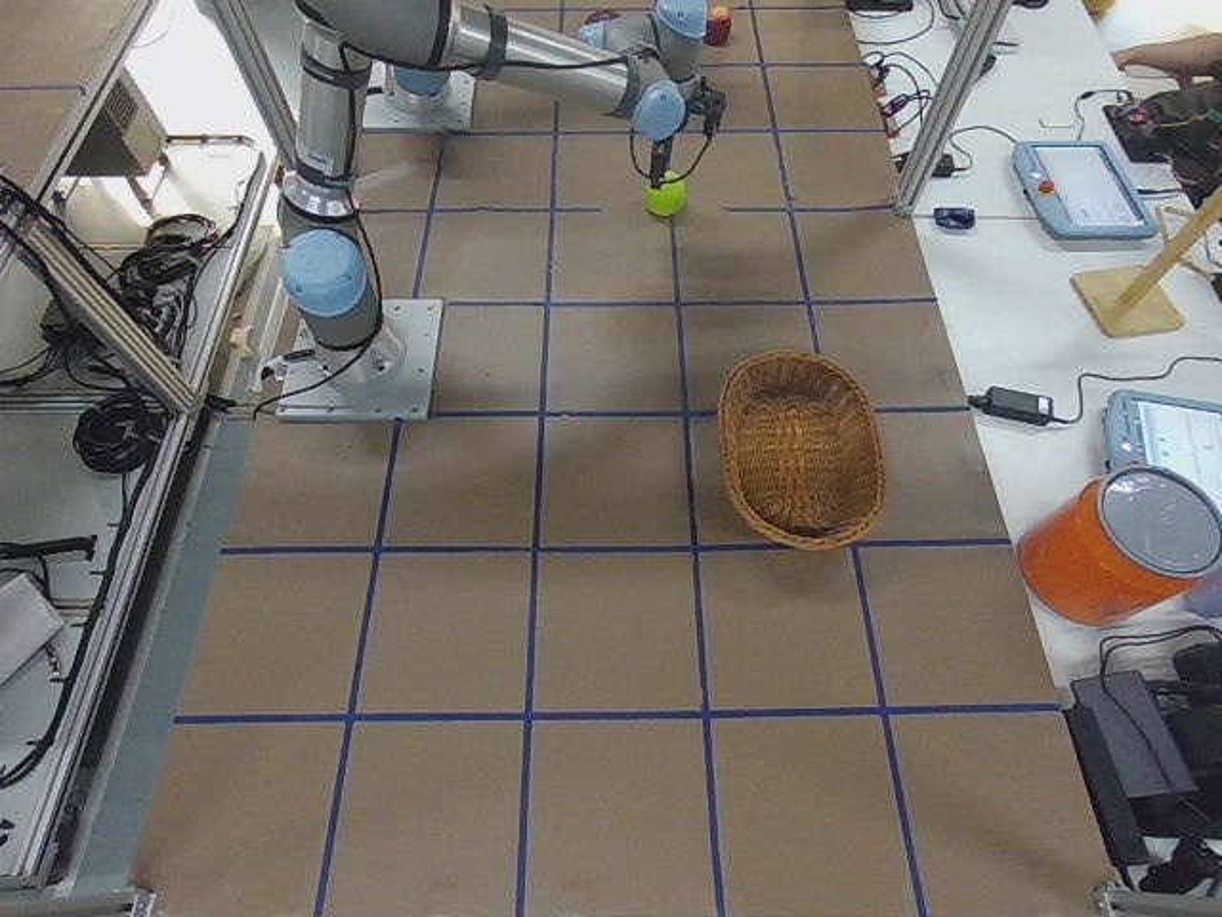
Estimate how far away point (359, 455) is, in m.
1.146
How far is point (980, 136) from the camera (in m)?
1.645
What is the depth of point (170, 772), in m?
0.913
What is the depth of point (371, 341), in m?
1.131
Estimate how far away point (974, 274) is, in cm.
143.4
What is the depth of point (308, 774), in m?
0.912
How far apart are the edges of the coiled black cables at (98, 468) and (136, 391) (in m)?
0.224
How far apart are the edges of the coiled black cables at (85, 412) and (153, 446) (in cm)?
23.9
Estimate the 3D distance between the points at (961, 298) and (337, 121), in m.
1.165
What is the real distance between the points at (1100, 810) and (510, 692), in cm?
76.6
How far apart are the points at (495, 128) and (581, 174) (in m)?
0.247
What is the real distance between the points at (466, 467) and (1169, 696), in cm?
105.8
